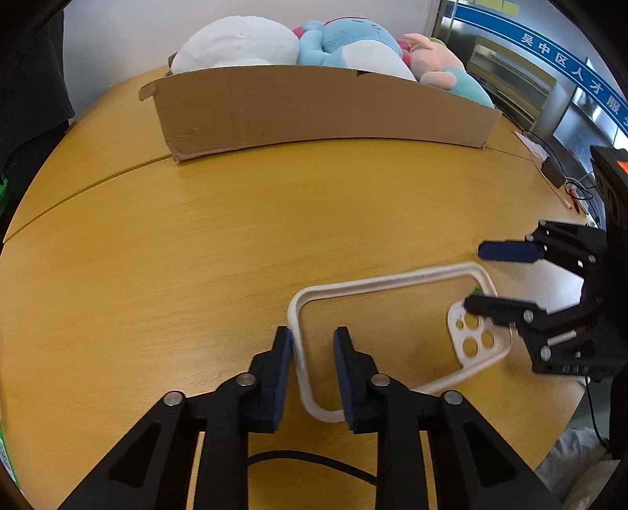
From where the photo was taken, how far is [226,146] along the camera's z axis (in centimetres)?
19.8

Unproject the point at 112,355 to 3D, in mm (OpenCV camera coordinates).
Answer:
(-130, 56, 111)

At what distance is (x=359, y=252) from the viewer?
0.533 feet

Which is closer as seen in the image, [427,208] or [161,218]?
[161,218]

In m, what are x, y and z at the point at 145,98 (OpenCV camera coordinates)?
(-0.134, -0.140, 0.123)

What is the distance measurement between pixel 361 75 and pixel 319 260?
0.172m

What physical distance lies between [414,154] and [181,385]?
0.304 m

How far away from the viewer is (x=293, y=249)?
0.160m

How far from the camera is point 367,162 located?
0.217m

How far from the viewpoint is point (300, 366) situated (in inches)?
4.89

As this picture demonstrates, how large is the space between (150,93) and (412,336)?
0.265m

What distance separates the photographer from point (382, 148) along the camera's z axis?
234 mm

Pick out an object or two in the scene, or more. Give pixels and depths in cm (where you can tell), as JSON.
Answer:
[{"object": "clear phone case", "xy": [396, 341]}, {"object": "cardboard box", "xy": [314, 106], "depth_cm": 18.4}, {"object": "wooden table", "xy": [196, 243], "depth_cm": 15.6}]

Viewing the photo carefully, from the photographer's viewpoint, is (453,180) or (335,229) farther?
(453,180)

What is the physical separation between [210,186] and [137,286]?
4.03 inches

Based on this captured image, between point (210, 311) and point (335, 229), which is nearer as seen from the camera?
point (210, 311)

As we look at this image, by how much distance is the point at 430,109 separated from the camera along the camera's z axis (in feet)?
0.680

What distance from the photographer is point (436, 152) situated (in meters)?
0.249
